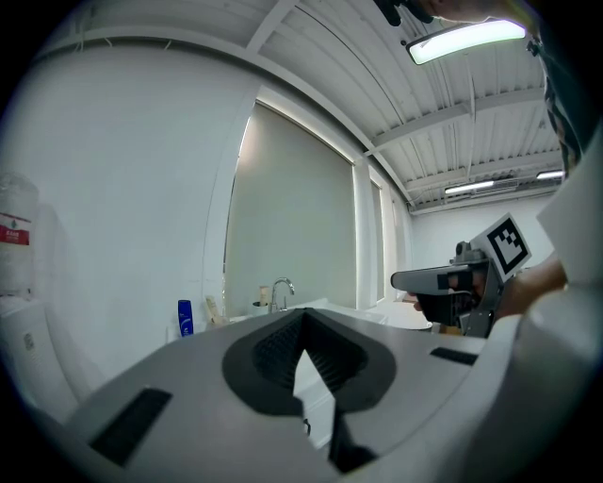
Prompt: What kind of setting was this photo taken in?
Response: An indoor room with white walls

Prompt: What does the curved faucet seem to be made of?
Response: Shiny metal

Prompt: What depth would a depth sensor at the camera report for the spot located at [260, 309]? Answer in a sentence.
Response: In this image, the depth of the spot located at [260, 309] is roughly 0.613 m.

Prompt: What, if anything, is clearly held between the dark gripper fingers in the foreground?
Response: Nothing can clearly be seen held between the gripper's fingers.

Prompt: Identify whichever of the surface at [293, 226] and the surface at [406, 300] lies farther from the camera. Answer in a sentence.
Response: When the surface at [293, 226] and the surface at [406, 300] are compared by camera distance, the farther is the surface at [406, 300].

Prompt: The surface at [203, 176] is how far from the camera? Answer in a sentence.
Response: In this image, the depth of the surface at [203, 176] is roughly 0.580 m.

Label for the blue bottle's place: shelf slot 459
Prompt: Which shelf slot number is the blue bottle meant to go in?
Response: The blue bottle is meant to go in shelf slot 459.

